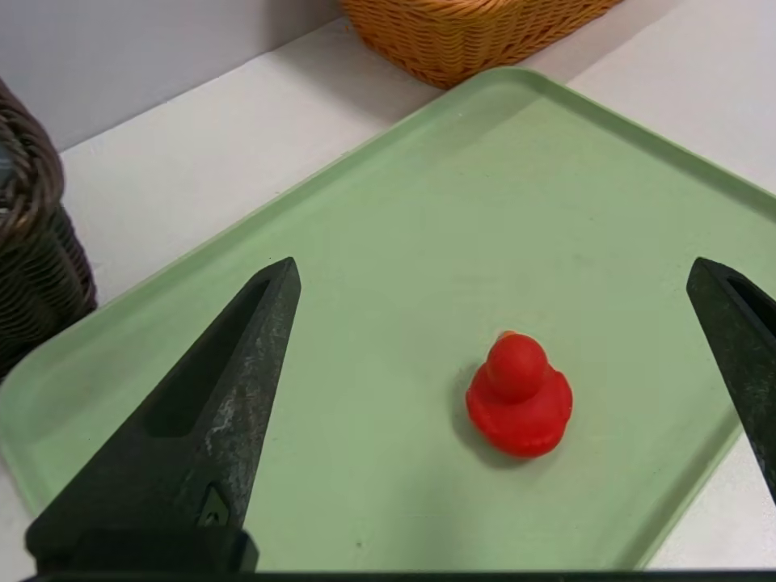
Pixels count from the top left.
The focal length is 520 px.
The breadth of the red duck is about 0.04m.
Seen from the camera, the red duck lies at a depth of 0.22m.
